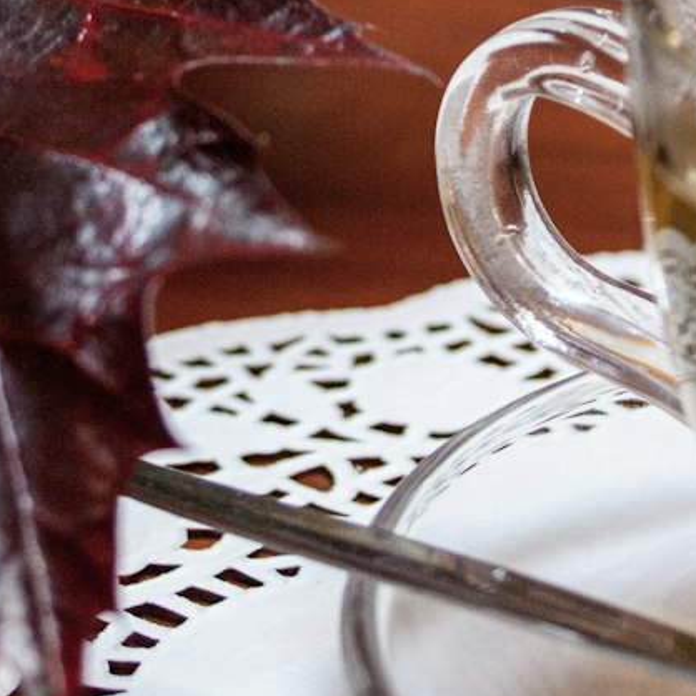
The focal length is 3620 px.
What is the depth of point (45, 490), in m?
0.410
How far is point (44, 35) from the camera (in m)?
0.462
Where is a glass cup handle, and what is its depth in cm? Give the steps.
Pixel: (518, 212)
Edge pixels: (508, 25), (585, 368)
Size in pixels = sqrt((585 - 508)^2 + (368 - 25)^2) = 352 px
Physical size: about 4.6 cm
Depth = focal length * physical size / size in pixels = 3620 * 4.6 / 352 = 47.3 cm
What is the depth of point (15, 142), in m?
0.444
